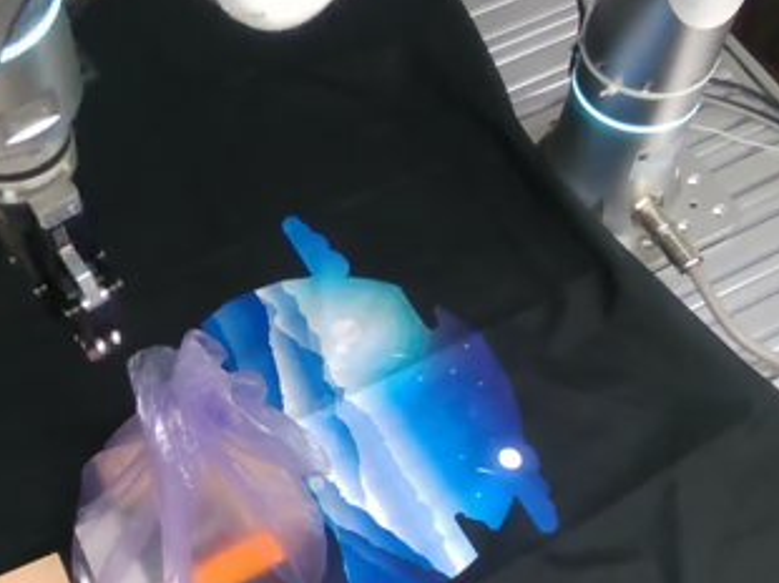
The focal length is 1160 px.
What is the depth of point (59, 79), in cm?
62.5
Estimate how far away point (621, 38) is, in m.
1.01
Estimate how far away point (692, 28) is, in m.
0.97
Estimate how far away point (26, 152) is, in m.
0.64
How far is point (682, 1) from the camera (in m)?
0.94
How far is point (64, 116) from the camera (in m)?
0.65
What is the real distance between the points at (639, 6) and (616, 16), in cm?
3.0
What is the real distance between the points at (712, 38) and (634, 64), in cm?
6.7
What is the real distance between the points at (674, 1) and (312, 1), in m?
0.50
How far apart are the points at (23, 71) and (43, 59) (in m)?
0.01
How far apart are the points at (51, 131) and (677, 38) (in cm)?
58.1
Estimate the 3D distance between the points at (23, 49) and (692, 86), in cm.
66.7
